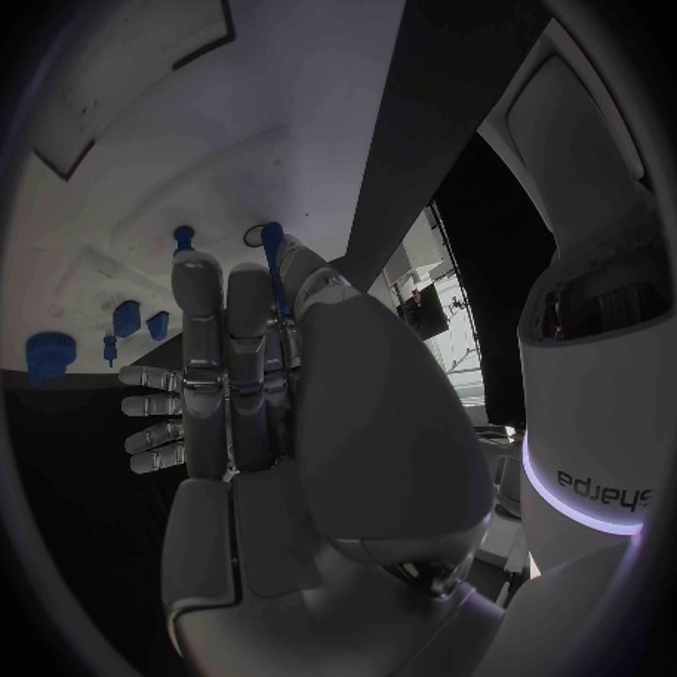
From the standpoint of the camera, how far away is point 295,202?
0.393 ft

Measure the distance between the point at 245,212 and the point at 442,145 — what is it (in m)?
0.15

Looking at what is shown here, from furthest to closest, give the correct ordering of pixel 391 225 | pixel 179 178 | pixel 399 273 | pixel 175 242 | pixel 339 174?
pixel 399 273
pixel 391 225
pixel 339 174
pixel 175 242
pixel 179 178

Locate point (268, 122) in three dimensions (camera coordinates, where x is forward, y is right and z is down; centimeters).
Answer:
(6.4, -3.0, -7.5)

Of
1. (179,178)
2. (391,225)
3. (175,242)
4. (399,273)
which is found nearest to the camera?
(179,178)

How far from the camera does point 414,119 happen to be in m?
0.09

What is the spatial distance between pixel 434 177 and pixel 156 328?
283 mm

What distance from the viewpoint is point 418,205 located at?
0.20 m

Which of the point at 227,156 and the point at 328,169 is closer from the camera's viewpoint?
the point at 227,156

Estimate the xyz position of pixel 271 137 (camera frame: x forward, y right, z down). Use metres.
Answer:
(0.071, -0.030, -0.075)

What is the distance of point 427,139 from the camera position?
11.0 centimetres

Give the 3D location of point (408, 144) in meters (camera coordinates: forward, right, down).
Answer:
(0.111, 0.050, -0.109)

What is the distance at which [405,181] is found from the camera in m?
0.15

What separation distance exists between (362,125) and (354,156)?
20 mm

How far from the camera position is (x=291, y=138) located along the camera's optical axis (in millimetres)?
77

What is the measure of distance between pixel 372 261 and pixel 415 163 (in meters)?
0.19

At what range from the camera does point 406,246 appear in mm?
1474

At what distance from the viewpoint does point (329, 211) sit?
14.8 centimetres

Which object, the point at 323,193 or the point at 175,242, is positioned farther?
the point at 323,193

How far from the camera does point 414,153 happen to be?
0.396 feet

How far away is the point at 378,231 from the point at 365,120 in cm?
14.5

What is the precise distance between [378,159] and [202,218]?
0.12 m

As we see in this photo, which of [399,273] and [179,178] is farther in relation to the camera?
[399,273]
